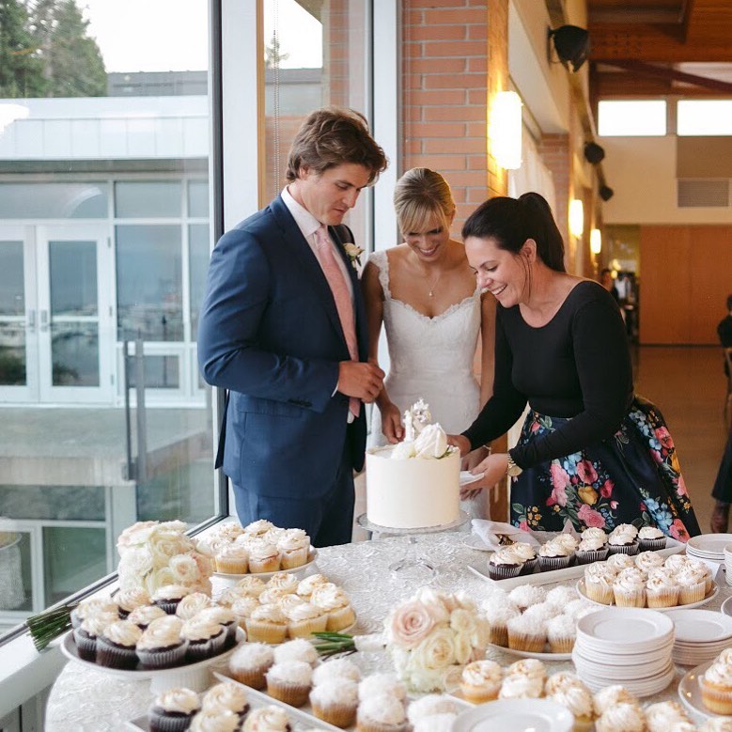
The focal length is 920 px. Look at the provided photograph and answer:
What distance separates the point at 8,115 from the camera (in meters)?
2.05

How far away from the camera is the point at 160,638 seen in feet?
4.52

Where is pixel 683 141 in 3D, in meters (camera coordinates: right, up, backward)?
(6.15, 4.35, -17.88)

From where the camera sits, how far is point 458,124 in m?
4.79

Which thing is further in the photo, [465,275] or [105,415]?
[465,275]

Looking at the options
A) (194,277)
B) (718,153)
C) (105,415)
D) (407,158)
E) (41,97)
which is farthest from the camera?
(718,153)

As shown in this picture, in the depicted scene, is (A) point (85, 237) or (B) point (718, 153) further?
(B) point (718, 153)

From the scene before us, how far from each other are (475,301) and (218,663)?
84.2 inches

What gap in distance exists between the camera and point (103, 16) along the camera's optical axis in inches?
95.9

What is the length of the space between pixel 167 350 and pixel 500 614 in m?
1.76

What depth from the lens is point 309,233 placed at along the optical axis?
260 cm

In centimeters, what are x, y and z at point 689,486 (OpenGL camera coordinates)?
(229, -85, -652)

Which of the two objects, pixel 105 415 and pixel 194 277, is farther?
pixel 194 277

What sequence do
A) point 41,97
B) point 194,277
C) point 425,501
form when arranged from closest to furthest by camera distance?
1. point 425,501
2. point 41,97
3. point 194,277

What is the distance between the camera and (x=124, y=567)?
167cm

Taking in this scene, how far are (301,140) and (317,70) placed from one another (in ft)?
5.88

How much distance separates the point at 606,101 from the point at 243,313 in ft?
56.3

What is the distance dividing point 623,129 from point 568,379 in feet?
55.3

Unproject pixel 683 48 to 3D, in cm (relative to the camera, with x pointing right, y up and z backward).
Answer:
(409, 409, -1189)

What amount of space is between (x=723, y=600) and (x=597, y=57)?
11.8m

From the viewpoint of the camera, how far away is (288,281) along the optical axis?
248 cm

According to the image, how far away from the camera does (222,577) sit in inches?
75.4

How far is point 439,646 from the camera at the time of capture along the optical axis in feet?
4.35
